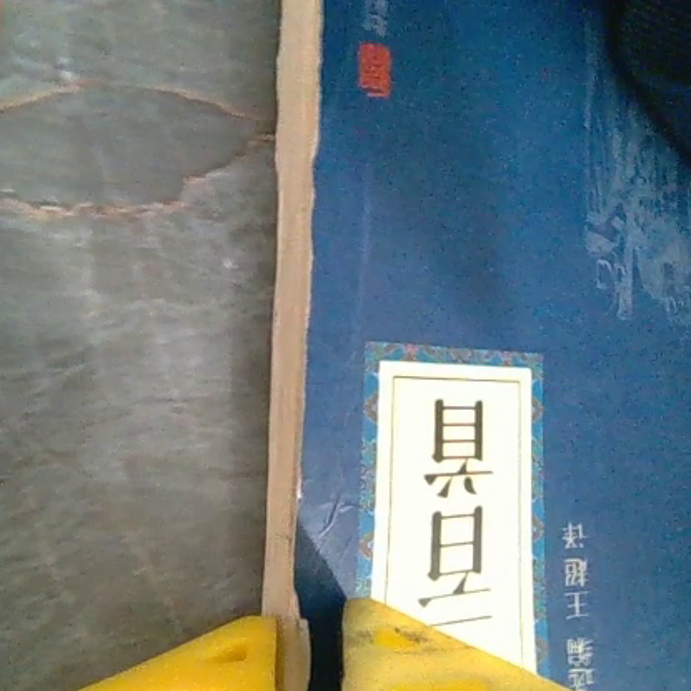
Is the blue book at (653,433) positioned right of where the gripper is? Yes
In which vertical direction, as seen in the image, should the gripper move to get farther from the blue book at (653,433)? Down
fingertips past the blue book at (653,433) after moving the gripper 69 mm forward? Yes
